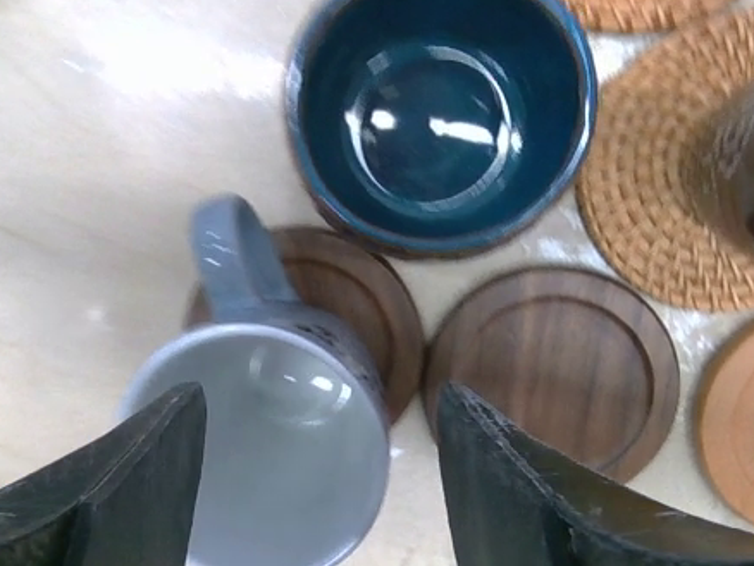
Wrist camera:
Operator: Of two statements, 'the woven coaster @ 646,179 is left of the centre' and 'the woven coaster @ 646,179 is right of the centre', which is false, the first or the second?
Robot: The first.
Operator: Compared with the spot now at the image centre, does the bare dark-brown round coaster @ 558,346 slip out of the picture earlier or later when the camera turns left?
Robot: Earlier.
